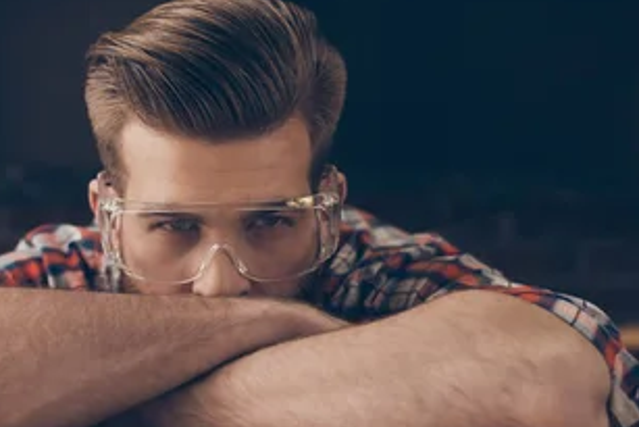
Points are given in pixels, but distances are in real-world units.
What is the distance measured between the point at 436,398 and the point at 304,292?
480 millimetres

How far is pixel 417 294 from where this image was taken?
187 cm

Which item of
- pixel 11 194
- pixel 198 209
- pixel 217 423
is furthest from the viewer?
pixel 11 194

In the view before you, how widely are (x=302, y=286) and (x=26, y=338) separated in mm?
460

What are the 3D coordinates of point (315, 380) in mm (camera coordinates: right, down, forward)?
(-5, 178, 1334)

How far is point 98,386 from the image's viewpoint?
53.1 inches

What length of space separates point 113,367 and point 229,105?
0.46 metres

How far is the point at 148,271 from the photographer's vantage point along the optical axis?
1666mm

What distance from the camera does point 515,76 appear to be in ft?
9.06

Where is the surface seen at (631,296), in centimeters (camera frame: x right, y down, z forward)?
(74, 20, 305)

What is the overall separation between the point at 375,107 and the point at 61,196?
70 centimetres

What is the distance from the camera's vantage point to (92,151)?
2.66m

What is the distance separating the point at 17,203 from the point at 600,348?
153cm

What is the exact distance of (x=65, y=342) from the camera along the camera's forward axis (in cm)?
138

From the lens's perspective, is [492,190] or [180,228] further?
[492,190]

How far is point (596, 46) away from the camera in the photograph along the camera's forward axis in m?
2.78

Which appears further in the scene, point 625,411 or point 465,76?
point 465,76

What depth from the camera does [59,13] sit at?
8.69 ft

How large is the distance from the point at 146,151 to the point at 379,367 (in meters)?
0.51

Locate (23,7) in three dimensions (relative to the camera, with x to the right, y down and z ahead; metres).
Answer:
(-0.63, -0.44, 2.63)

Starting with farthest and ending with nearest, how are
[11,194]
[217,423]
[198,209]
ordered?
[11,194]
[198,209]
[217,423]

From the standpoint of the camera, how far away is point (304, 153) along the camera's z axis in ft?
5.83

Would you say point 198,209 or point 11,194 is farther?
point 11,194
